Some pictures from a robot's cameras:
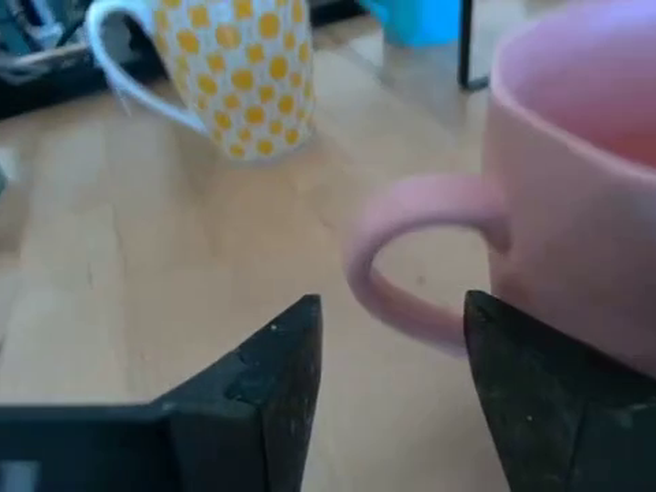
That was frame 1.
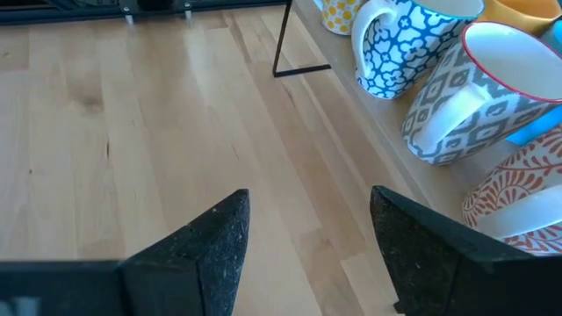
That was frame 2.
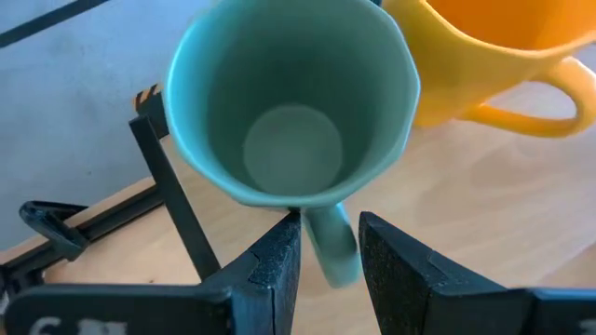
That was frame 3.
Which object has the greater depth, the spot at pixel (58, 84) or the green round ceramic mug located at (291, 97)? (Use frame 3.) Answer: spot at pixel (58, 84)
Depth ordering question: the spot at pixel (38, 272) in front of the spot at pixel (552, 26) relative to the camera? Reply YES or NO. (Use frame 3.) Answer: NO
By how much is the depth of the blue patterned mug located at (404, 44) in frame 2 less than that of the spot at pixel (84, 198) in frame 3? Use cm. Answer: 90.2
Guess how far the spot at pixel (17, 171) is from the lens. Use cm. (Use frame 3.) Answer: 116.2
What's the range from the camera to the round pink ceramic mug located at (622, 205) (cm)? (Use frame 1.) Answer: 6.4
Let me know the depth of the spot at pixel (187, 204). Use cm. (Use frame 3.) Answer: 16.1
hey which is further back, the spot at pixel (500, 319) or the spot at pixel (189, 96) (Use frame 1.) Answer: spot at pixel (189, 96)
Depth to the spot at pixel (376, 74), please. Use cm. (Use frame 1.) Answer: 33.2
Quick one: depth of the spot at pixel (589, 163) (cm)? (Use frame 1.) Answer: 6.6
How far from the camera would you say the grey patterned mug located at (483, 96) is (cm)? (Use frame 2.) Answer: 19.3
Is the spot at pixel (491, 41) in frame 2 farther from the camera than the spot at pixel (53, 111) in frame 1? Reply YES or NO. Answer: NO
